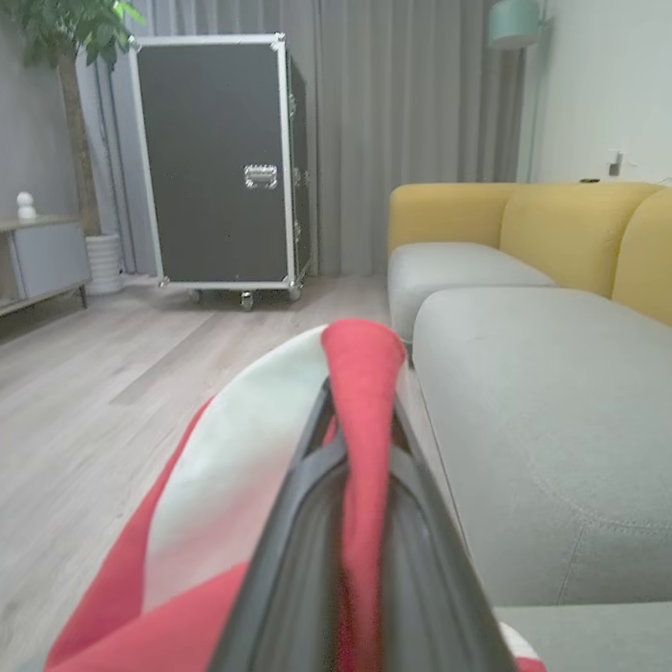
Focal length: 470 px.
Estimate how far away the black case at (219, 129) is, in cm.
214.7
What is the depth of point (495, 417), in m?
0.702
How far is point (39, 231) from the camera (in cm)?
212.8
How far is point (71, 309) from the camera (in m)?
2.549
